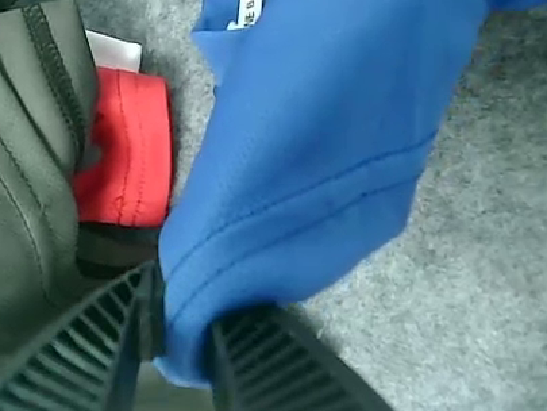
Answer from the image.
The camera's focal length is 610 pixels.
Determine whether the surface at (x=413, y=47) is located at a distance greater than 87 mm from the camera.
Options: Yes | No

Yes

Give me the direct distance from the surface at (x=178, y=177) to the surface at (x=178, y=157).

8 mm

Say whether the surface at (x=326, y=206) sits closer to the lens than the surface at (x=178, y=157) does.
Options: No | Yes

Yes

From the camera, how far is the surface at (x=97, y=161)?
Options: 116 mm | 220 mm

220 mm

From this vantage point, how far off is the surface at (x=178, y=177)?
Options: 239 mm | 454 mm | 861 mm | 1634 mm

239 mm

distance from camera to the surface at (x=462, y=179)?
Options: 226 mm | 386 mm

226 mm

